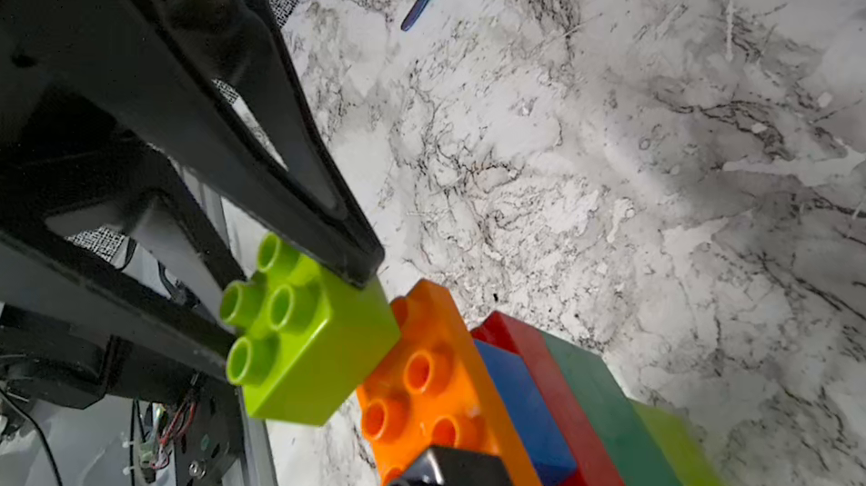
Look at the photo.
Q: Say the depth of the lime brick at [310, 347]. Answer in centimeters. Leave out the unit.
A: 12.6
Q: How wide is the lime brick at [310, 347] from the gripper's point of view (centimeters)? Leave out the unit.
A: 3.5
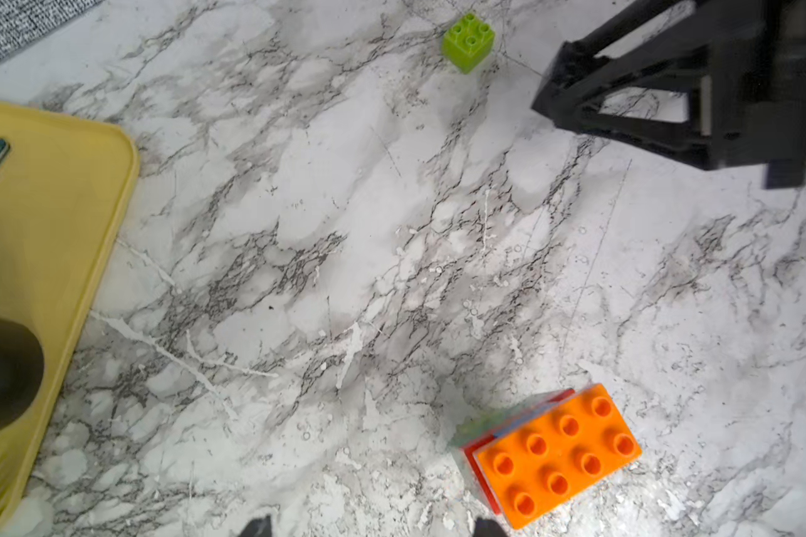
Q: Say the depth of the loose lime lego brick at [469, 42]. Answer in centimeters. Leave out the unit.
A: 33.9
Q: How wide is the loose lime lego brick at [469, 42] from the gripper's point of view (centimeters)? Leave out the unit.
A: 3.7
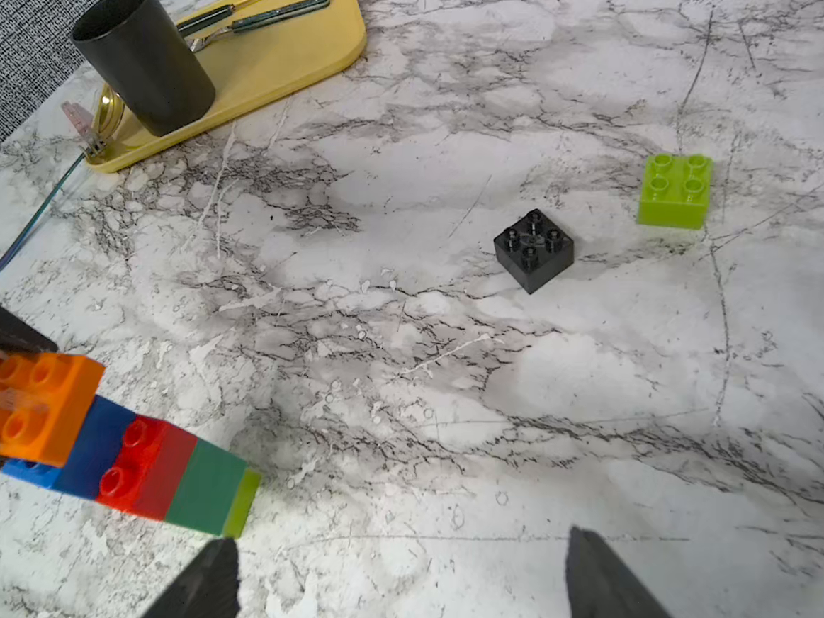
Q: Say the depth of the loose lime brick at [675, 190]. Answer in centimeters. Leave out the unit.
A: 25.6
Q: How wide is the loose black lego brick at [534, 251] from the gripper's point of view (centimeters)? Leave out the unit.
A: 3.6
